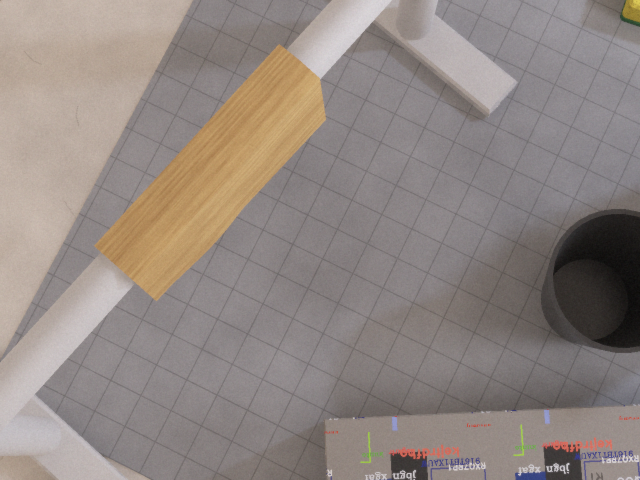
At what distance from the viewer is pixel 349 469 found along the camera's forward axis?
2.380 ft

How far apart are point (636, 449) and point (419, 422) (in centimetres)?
13.2

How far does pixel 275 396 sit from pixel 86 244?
0.534ft

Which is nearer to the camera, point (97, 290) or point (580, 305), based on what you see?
point (97, 290)

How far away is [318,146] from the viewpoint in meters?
0.816

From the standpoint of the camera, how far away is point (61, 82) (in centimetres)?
82.6

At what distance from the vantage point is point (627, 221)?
72.1 cm

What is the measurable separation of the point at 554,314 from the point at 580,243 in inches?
2.42

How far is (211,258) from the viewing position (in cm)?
80.3

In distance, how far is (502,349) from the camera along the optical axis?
0.792 metres

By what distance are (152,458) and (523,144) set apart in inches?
12.78

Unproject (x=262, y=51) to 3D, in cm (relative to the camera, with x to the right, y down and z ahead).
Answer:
(-4.0, -13.0, 82.8)

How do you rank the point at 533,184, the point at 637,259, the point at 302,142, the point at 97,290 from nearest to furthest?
1. the point at 97,290
2. the point at 302,142
3. the point at 637,259
4. the point at 533,184

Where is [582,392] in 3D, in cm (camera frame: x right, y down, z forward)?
(17.2, 10.0, 78.7)

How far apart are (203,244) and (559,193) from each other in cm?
26.9

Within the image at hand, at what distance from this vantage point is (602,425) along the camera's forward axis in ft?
2.393

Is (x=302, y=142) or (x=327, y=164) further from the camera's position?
(x=327, y=164)

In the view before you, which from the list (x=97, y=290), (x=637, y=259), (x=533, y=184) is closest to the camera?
(x=97, y=290)

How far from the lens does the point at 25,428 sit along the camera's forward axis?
68.2 cm

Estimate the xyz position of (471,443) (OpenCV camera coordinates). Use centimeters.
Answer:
(9.2, 12.3, 72.8)

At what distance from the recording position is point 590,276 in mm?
796

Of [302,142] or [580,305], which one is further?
[580,305]

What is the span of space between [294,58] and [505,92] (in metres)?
0.227
